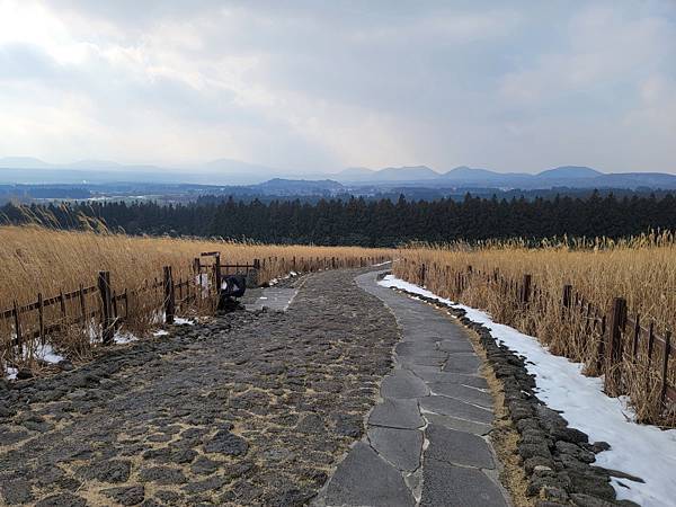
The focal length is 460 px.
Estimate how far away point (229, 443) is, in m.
3.072
